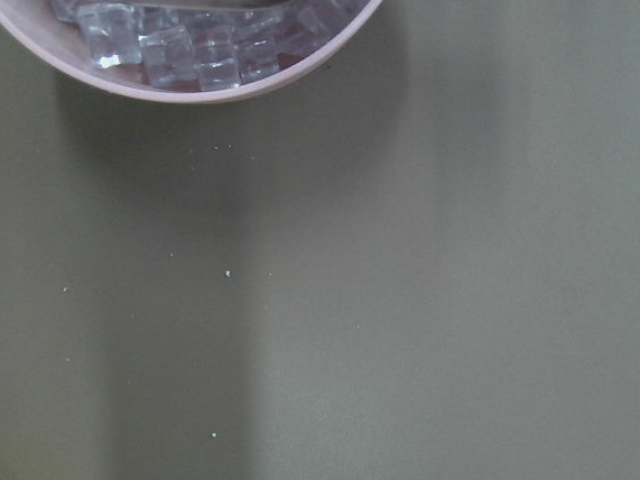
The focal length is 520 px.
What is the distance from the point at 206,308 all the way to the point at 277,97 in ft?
0.427

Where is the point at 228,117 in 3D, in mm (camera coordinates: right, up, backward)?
(-53, 70, -299)

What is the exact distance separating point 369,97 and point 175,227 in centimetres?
13.5

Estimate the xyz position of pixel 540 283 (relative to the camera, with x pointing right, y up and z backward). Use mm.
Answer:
(129, -25, -300)

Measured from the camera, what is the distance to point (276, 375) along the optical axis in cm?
30.7

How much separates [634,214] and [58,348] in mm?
347

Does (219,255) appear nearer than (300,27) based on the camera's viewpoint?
No

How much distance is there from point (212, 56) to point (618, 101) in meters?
0.225

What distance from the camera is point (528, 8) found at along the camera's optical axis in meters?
0.292

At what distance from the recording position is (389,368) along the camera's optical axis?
1.002ft

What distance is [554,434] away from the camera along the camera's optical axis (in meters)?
0.305

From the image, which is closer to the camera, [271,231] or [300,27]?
[300,27]

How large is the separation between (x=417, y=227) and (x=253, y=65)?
0.420 feet

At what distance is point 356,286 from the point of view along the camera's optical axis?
0.303 m

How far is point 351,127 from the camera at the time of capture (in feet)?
0.977

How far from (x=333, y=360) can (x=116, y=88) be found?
18.7cm

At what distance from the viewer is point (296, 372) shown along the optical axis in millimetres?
307

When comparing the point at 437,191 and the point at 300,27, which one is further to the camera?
the point at 437,191

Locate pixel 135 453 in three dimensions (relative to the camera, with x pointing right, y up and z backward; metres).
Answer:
(-0.112, -0.130, -0.312)

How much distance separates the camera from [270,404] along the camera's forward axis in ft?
1.012

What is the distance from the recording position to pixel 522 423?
305 mm
